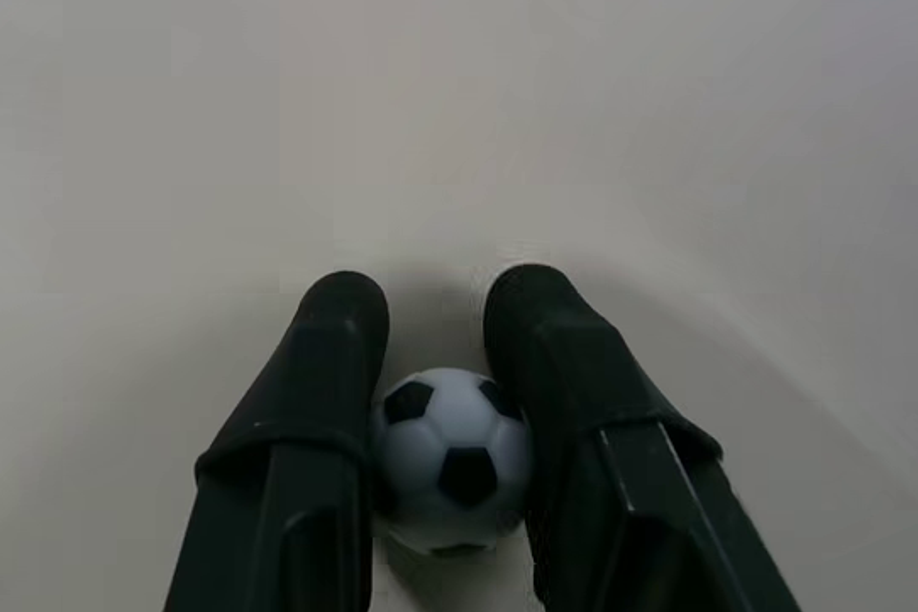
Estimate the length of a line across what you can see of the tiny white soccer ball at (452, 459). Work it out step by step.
Physical span ≈ 2.1 cm
Edges: (452, 370), (452, 555)
Apparent span = 555 - 370 = 185 px
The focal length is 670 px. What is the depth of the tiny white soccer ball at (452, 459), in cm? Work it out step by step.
Depth = focal length × physical span / apparent span = 670 × 2.1 / 185 = 7.6 cm
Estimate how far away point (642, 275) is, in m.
0.103
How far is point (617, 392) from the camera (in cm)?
6.5
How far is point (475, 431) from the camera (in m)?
0.074
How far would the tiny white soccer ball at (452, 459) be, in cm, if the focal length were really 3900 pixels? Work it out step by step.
Depth = focal length × physical span / apparent span = 3900 × 2.1 / 185 = 44.3 cm
